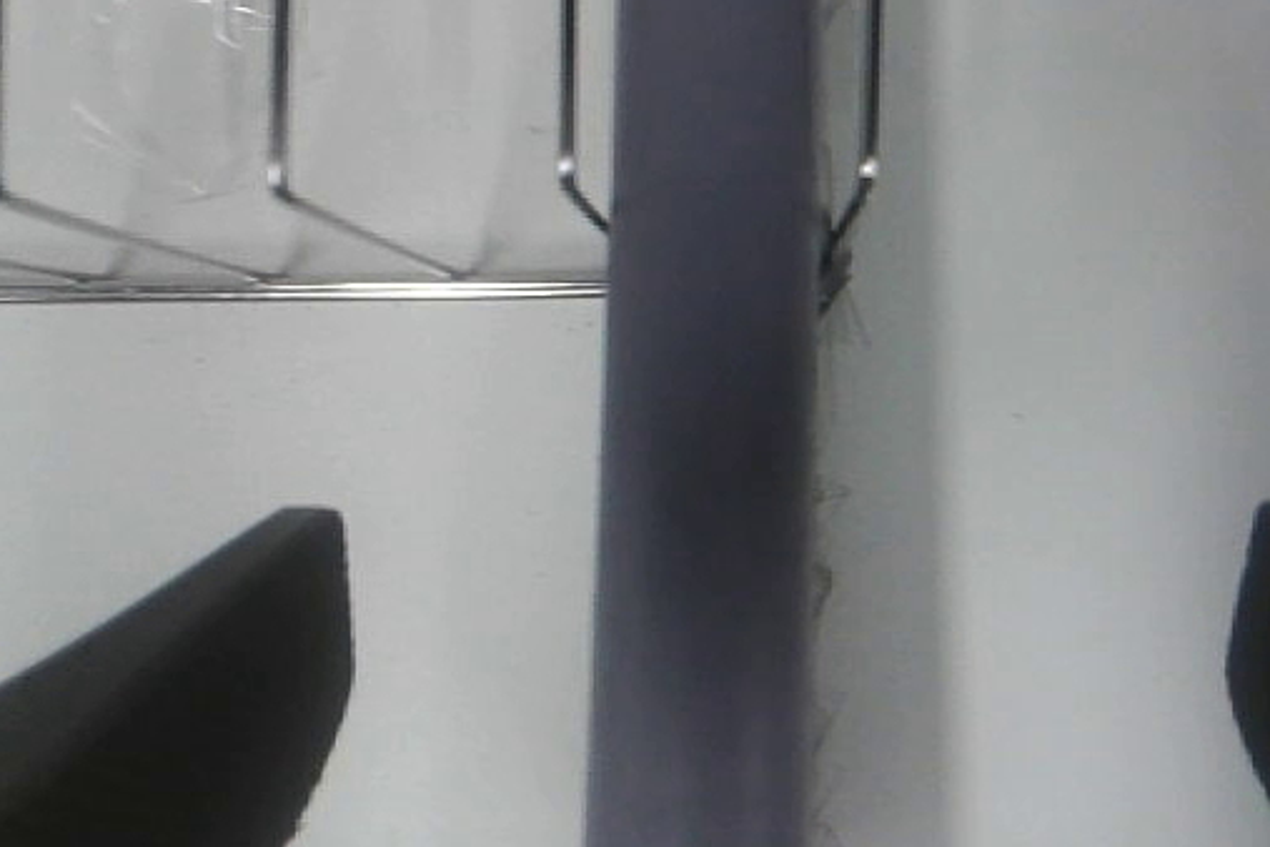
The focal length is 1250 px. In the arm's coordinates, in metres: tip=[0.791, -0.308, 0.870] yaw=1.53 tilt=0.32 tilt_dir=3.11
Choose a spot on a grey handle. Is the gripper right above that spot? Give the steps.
Grey handle: pixel (710, 339)
Where the gripper would land: (788, 512)
Error right in the picture ≈ -0.010 m
Error up in the picture ≈ 0.021 m
Picture right, in the arm's axes = (cos(yaw), sin(yaw)) = (cos(1.53), sin(1.53)) = (0.041, 0.999)
Picture up, in the arm's axes = (-sin(yaw), cos(yaw)) = (-0.999, 0.041)
Move = error right · picture right + error up · picture up = -0.010 · (0.041, 0.999) + 0.021 · (-0.999, 0.041) = (-0.021, -0.009) m
Goal = tip + move = (0.791, -0.308) + (-0.021, -0.009) = (0.770, -0.317) m
Length of the move = √((-0.021)² + (-0.009)²) = 0.023 m
Lined up (within 0.02 m)? 0.023 ≥ 0.02, so no
